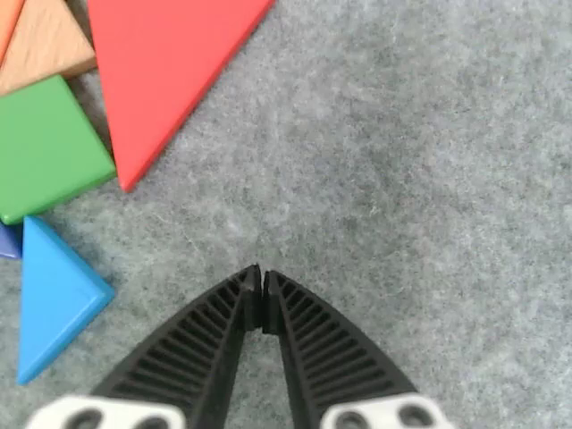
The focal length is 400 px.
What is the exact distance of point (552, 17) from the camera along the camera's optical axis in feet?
0.58

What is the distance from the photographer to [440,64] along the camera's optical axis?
6.45 inches

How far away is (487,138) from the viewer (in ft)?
0.54

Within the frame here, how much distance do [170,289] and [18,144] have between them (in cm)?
6.5

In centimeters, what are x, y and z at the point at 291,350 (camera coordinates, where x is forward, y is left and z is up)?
(9.5, 0.1, -3.2)

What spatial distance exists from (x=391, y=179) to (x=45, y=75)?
123 mm

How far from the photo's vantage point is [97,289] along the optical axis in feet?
0.39

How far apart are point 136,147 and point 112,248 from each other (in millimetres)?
34

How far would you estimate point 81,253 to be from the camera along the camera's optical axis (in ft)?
0.43

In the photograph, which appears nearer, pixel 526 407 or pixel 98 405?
pixel 98 405

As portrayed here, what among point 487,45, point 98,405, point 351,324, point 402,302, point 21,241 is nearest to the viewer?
point 98,405

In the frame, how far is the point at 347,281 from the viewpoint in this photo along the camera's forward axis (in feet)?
0.48

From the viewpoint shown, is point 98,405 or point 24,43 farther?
point 24,43

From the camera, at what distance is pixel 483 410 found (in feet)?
0.49

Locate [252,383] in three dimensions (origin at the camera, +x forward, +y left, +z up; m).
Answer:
(0.136, 0.014, -0.057)

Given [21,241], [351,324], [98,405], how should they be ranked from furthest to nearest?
1. [21,241]
2. [351,324]
3. [98,405]

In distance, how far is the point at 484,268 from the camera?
6.14 inches

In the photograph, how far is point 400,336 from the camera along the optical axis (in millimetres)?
147

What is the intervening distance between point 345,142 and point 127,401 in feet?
0.36

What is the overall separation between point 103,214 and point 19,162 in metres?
0.03

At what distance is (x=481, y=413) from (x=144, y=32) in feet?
0.59

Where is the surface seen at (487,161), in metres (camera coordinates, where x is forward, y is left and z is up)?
(0.162, -0.078, 0.021)

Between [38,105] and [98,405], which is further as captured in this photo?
[38,105]
